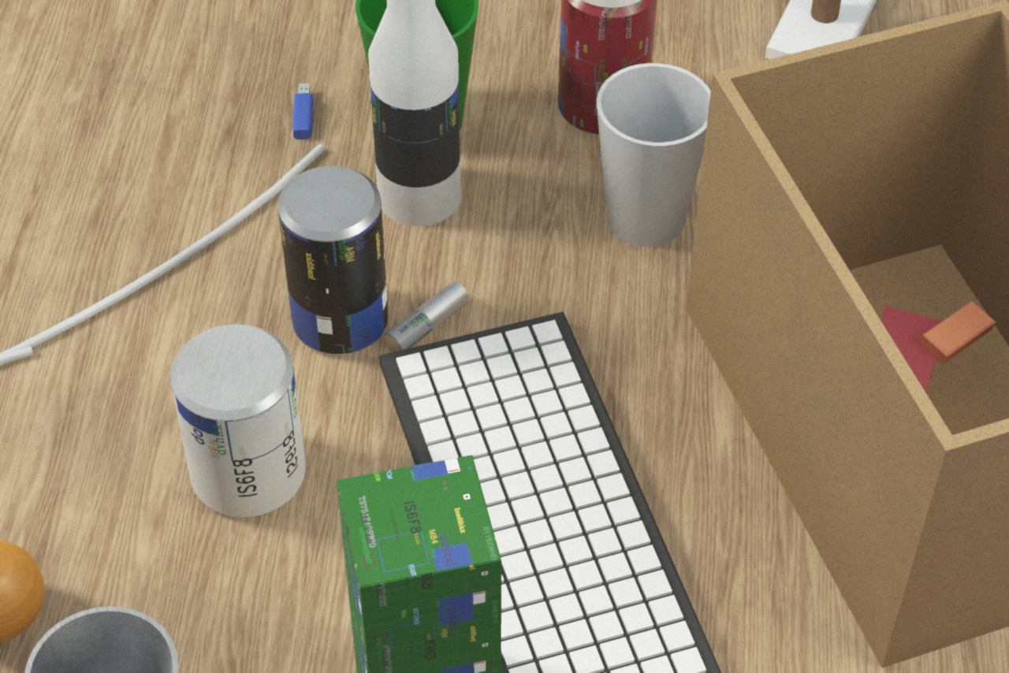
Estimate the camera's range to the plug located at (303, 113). about 1.5 metres
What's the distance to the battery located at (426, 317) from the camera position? about 1.3 metres
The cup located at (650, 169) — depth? about 1.3 metres
